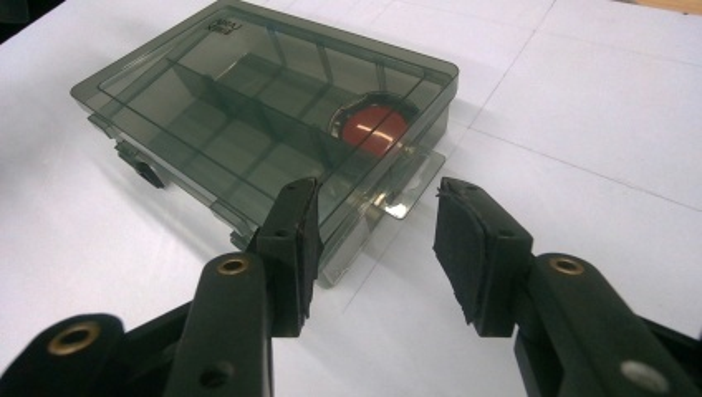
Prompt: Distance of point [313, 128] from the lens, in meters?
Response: 0.195 m

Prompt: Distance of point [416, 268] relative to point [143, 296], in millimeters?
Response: 158 mm

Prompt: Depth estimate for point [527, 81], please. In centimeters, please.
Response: 23.6 cm

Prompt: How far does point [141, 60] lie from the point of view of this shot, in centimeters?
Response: 24.2 cm

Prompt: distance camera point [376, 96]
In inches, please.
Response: 9.3 in

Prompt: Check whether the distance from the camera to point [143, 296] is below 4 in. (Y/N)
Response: N

